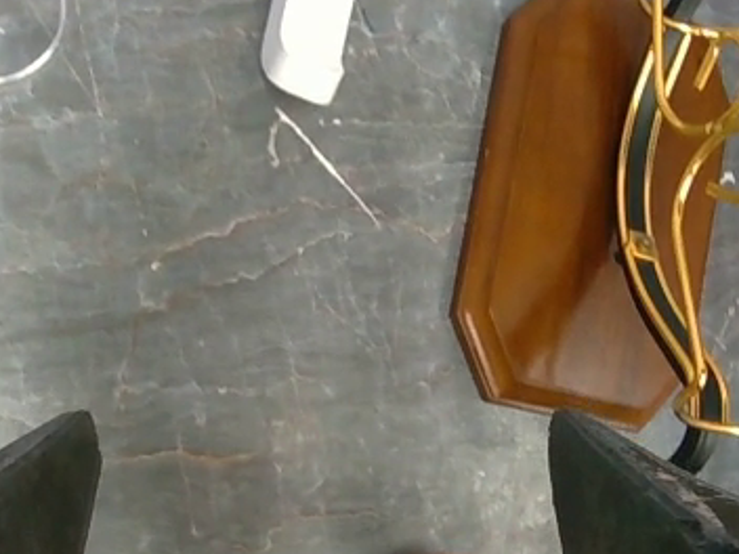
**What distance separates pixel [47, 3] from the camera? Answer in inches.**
It's 12.7 in away.

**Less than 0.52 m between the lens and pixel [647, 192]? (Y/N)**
Y

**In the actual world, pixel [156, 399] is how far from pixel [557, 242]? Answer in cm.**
approx 19.7 cm

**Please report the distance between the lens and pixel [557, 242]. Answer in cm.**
Around 39.1 cm.

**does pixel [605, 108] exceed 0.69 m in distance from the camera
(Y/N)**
N

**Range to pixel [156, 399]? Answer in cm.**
Roughly 33.0 cm from the viewpoint.

